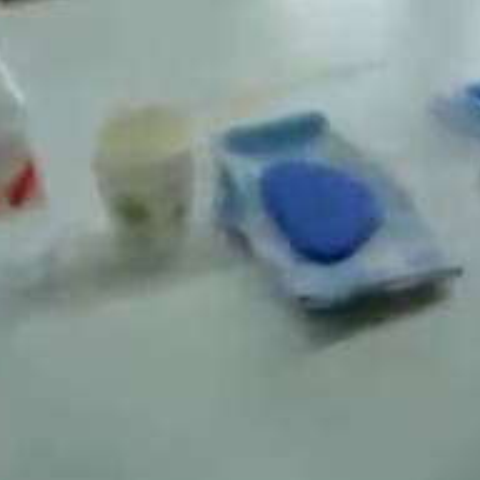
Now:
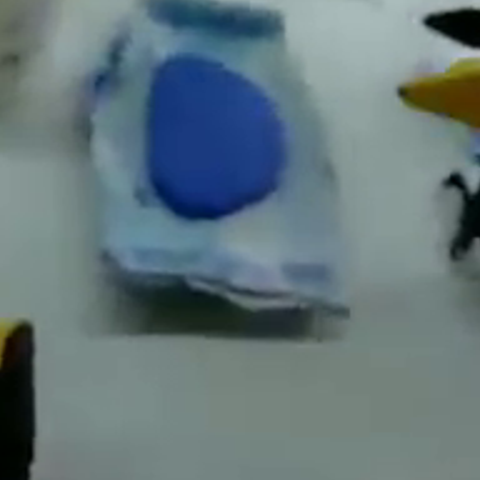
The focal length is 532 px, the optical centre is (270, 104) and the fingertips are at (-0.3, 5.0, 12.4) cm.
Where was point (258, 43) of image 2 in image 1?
[315, 137]
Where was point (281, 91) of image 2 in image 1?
[346, 160]
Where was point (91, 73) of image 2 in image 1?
[217, 203]
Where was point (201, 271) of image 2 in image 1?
[362, 282]
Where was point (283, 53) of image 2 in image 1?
[335, 135]
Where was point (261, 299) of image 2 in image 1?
[404, 282]
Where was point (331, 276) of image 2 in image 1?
[439, 254]
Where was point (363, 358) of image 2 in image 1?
out of view
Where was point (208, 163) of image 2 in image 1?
[330, 224]
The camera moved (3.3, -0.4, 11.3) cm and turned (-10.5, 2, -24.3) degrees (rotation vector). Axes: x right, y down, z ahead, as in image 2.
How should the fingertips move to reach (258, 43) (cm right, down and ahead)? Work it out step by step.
Same point in image 1: (315, 137)
Lens distortion: small
Without the rotation = (315, 137) rotated by (10.5, -2, 24.3) degrees = (300, 54)
Shift in x = 300 - 258 = 42 px
Pixels from centre = 300 - 270 = 30 px
Depth = (focal length * move right - pixels from centre * move ahead) / shift = (532 * 3.3 - 30 * 11.3) / 42 = (1755.6 - 339) / 42 = 1416.6 / 42 = 33.7 cm
Right of the camera = (x - centre x) * depth / focal length = (258 - 270) * 33.7 / 532 = -0.8 cm
Down from the camera = (y - centre y) * depth / focal length = (43 - 104) * 33.7 / 532 = -3.9 cm
Offset = (right, down, depth) - fingertips = (-0.8, -3.9, 33.7) - (-0.3, 5.0, 12.4) = (-0.5, -8.9, 21.3) cm
Is that point where the fingertips would close? no
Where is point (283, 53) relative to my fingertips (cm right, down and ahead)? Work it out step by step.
Same point in image 1: (335, 135)
Lens distortion: small
Without the rotation = (335, 135) rotated by (10.5, -2, 24.3) degrees = (319, 60)
Shift in x = 319 - 283 = 36 px
Pixels from centre = 319 - 270 = 49 px
Depth = (focal length * move right - pixels from centre * move ahead) / shift = (532 * 3.3 - 49 * 11.3) / 36 = (1755.6 - 553.7) / 36 = 1201.9 / 36 = 33.4 cm
Right of the camera = (x - centre x) * depth / focal length = (283 - 270) * 33.4 / 532 = 0.8 cm
Down from the camera = (y - centre y) * depth / focal length = (53 - 104) * 33.4 / 532 = -3.2 cm
Offset = (right, down, depth) - fingertips = (0.8, -3.2, 33.4) - (-0.3, 5.0, 12.4) = (1.1, -8.2, 21.0) cm
Is that point where the fingertips would close? no
